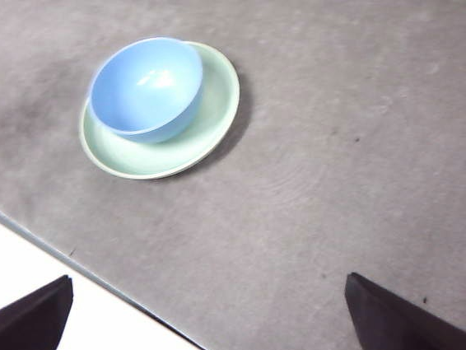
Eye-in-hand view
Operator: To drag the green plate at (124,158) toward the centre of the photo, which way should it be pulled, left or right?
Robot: Right.
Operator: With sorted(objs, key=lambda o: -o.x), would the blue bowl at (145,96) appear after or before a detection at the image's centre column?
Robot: After.
